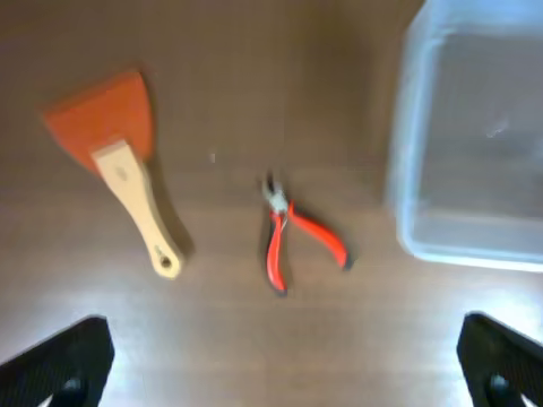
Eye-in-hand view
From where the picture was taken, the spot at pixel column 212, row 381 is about 15.1 inches away.
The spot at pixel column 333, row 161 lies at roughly 12.9 inches from the camera.
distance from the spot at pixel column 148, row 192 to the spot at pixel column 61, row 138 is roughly 3.7 inches
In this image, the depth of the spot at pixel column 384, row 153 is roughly 12.7 inches.
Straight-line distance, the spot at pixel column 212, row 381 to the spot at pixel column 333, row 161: 10.2 inches.
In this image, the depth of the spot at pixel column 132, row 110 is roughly 12.9 inches.
